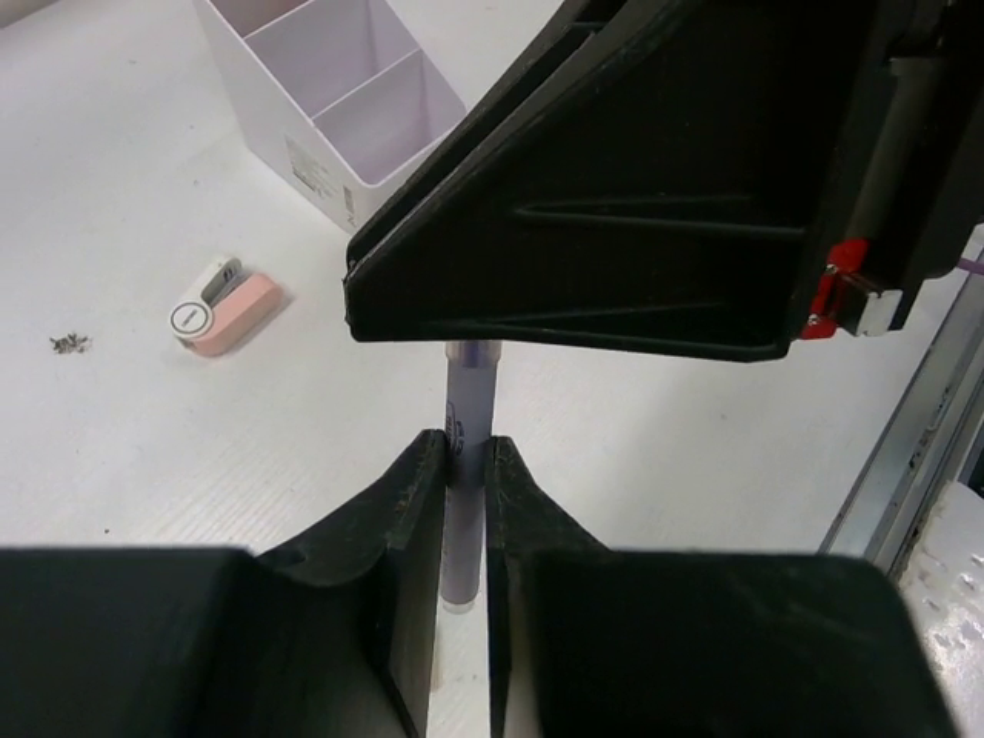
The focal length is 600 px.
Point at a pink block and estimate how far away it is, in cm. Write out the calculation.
Position in the image: (231, 312)
Edge pixels: (189, 348), (258, 272)
Span in the image = √((258 - 189)² + (348 - 272)²) = 103 px
Actual span ≈ 6.3 cm
Distance = focal length × actual span / span in the image = 600 × 6.3 / 103 = 36.7 cm
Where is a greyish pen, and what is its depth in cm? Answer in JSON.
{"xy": [466, 385], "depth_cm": 13.4}
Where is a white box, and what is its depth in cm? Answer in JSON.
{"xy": [315, 169], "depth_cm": 38.2}
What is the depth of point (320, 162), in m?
0.370
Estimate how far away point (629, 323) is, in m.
0.110
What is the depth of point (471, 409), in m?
0.138
